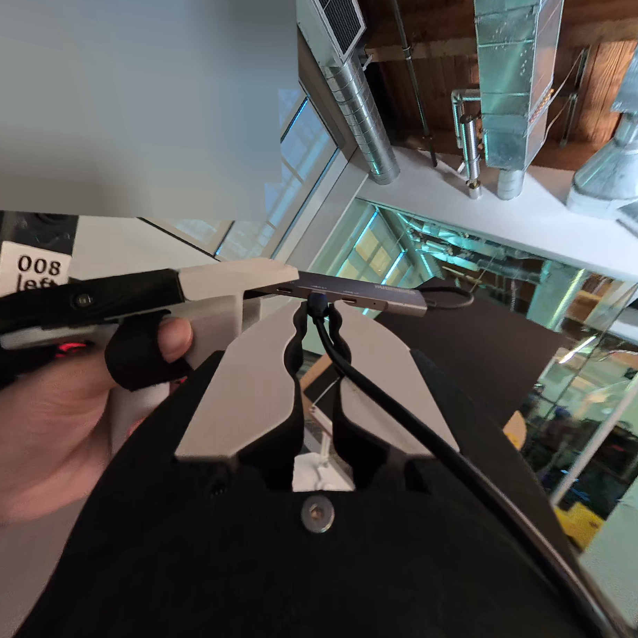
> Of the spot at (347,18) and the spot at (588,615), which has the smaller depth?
Comparing how far the spot at (347,18) and the spot at (588,615) are from the camera, the nearer is the spot at (588,615).
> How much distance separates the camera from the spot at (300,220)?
The spot at (300,220) has a depth from the camera of 3.69 m.
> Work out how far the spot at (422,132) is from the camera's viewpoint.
From the lens, the spot at (422,132) is about 3.42 m away.
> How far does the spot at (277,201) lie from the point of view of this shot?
Measured from the camera, the spot at (277,201) is 3.44 m away.
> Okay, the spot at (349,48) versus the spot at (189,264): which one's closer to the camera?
The spot at (349,48) and the spot at (189,264) differ in depth, and the closer of them is the spot at (349,48).
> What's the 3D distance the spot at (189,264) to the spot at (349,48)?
The 3D distance between the spot at (189,264) and the spot at (349,48) comes to 2.36 m.
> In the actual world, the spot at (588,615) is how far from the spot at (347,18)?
The spot at (347,18) lies at a distance from the spot at (588,615) of about 2.97 m.
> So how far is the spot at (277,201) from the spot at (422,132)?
A straight line from the spot at (277,201) to the spot at (422,132) would be 1.97 m long.
